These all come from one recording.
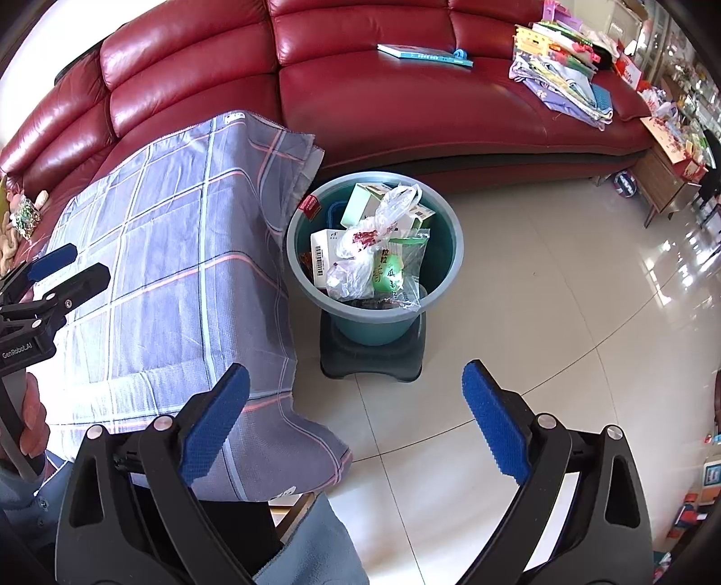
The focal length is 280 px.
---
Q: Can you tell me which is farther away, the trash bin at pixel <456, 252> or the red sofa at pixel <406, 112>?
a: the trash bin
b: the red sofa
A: b
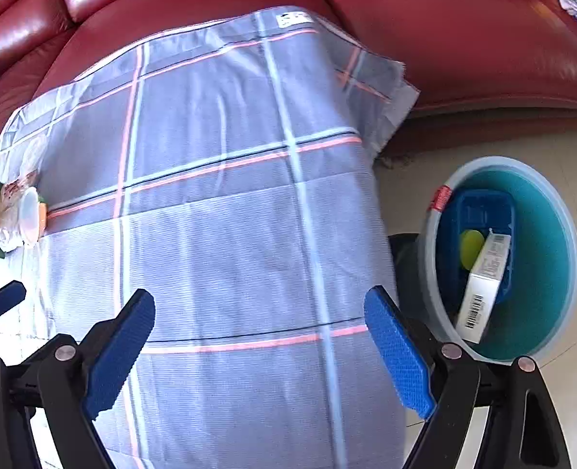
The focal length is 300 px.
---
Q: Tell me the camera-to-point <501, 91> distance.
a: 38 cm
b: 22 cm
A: a
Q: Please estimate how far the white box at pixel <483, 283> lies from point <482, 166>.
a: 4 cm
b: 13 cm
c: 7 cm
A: b
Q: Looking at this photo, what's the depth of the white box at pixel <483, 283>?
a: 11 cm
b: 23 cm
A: b
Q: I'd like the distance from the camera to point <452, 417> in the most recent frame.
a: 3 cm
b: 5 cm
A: b
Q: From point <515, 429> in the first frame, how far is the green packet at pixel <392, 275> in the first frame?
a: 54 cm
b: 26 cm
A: b
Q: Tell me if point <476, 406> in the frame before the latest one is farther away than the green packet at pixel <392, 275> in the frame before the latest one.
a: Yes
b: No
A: b
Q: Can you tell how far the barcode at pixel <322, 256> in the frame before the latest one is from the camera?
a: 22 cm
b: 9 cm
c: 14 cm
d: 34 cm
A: d
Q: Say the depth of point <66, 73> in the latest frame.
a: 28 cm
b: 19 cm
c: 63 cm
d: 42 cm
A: d
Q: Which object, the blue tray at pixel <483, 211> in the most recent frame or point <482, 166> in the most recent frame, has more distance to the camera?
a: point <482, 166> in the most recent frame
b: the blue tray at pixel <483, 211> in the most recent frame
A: b
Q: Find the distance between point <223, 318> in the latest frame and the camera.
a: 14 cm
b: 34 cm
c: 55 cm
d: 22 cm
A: d
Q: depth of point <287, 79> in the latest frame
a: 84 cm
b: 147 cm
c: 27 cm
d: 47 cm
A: c
